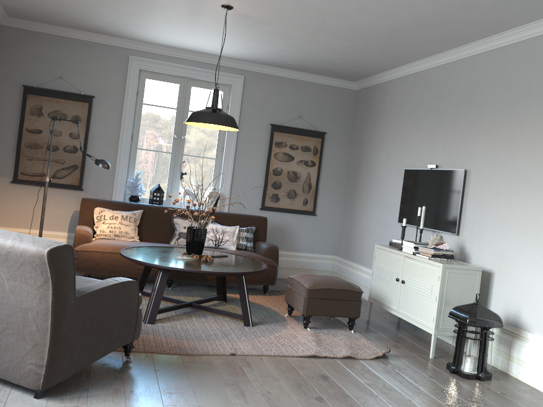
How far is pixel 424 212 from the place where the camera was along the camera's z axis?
5.20m

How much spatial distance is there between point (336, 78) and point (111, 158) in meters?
3.10

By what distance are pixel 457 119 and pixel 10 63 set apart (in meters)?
4.94

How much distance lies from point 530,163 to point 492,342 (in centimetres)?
141

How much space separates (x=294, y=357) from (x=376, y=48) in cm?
328

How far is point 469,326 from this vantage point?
4.01m

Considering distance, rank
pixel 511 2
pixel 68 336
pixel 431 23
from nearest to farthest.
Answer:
pixel 68 336, pixel 511 2, pixel 431 23

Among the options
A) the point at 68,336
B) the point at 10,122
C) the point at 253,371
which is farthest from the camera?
the point at 10,122

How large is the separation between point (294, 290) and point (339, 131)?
317 centimetres

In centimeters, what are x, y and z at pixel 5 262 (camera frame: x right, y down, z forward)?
(-136, 30, 283)

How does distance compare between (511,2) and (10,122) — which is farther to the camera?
(10,122)

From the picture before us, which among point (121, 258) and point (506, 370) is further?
point (121, 258)

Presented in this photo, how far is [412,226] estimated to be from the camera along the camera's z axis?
5811 mm

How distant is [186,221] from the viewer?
20.1ft

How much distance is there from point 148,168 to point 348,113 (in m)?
2.79

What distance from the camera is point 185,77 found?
6860 millimetres

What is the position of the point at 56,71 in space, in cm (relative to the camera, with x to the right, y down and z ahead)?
(-252, -155, 641)

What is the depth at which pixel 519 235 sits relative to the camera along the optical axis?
170 inches

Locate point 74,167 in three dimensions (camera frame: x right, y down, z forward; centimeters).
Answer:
(-233, -43, 650)

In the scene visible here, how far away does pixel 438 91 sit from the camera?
18.3ft

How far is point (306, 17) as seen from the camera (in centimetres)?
486

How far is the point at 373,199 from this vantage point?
671 cm
